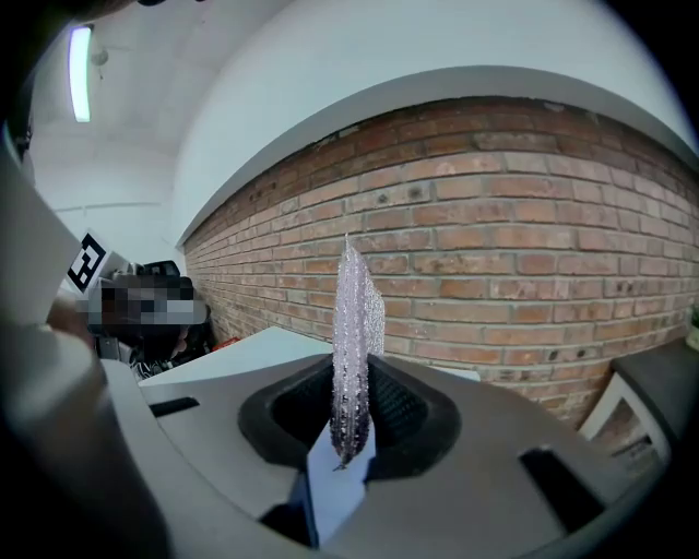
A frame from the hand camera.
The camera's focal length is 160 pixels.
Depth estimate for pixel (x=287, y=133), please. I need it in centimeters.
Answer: Maybe 36.2 cm.
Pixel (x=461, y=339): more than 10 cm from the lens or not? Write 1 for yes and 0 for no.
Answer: 1
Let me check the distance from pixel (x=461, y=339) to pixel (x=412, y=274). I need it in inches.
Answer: Around 8.2 in, point to point.
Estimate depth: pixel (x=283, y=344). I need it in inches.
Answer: 21.8 in, roughly.
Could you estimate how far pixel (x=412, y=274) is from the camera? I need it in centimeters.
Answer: Roughly 39.7 cm.
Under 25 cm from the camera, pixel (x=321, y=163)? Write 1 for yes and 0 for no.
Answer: 0
